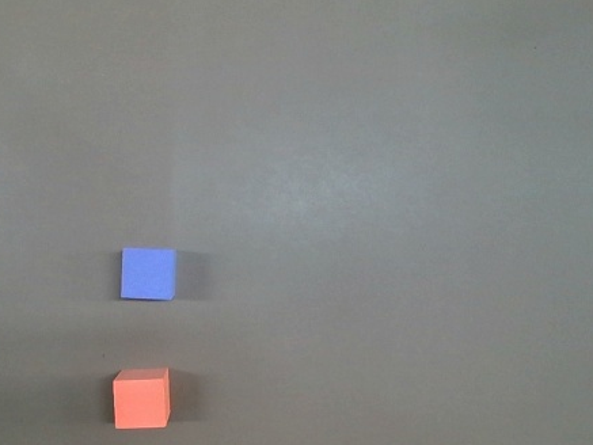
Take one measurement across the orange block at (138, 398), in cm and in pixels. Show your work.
True span ≈ 6.7 cm
Edge pixels: (115, 399), (169, 397)
Span in pixels = √((169 - 115)² + (399 - 397)²) = 54 px
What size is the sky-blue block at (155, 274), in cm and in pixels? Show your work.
True span ≈ 6.2 cm
Edge pixels: (122, 274), (174, 274)
Span in pixels = 174 - 122 = 52 px
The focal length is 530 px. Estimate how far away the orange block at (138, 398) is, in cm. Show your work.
Distance from the camera = focal length · true span / span in pixels = 530 · 6.7 / 54 = 65.8 cm
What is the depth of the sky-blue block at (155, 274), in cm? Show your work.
Distance from the camera = focal length · true span / span in pixels = 530 · 6.2 / 52 = 63.2 cm
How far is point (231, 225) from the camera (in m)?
0.689
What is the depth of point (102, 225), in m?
0.688
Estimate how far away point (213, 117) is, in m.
0.678
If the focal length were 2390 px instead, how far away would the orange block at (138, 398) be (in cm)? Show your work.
Distance from the camera = focal length · true span / span in pixels = 2390 · 6.7 / 54 = 296.5 cm
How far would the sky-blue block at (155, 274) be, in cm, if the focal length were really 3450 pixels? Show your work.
Distance from the camera = focal length · true span / span in pixels = 3450 · 6.2 / 52 = 411.3 cm
